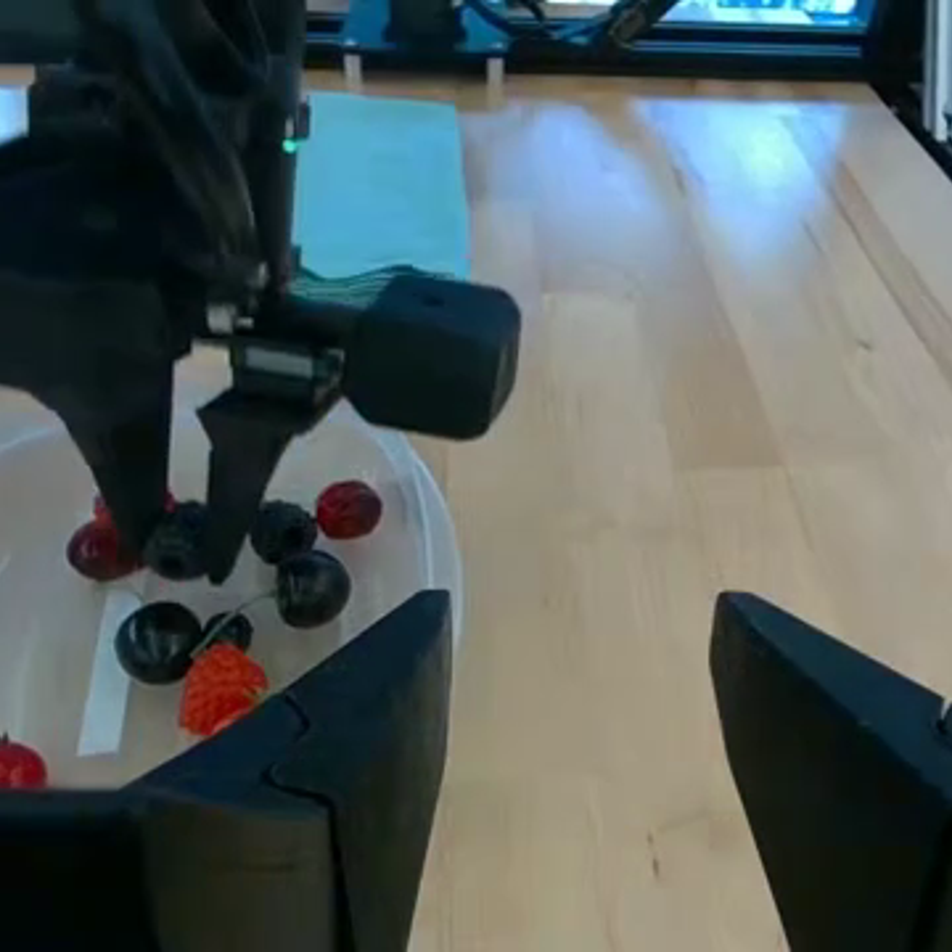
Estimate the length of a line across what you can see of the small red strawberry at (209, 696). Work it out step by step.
Actual size ≈ 2.7 cm
Edge pixels: (181, 725), (248, 658)
Size in the image = √((248 − 181)² + (725 − 658)²) = 95 px
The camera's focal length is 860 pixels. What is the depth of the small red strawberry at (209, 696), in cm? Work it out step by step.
Depth = focal length × actual size ÷ size in the image = 860 × 2.7 ÷ 95 = 24.4 cm
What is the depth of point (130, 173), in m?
0.183
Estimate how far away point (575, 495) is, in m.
0.341
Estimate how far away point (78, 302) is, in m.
0.178
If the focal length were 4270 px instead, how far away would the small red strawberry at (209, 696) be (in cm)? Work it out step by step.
Depth = focal length × actual size ÷ size in the image = 4270 × 2.7 ÷ 95 = 121.4 cm
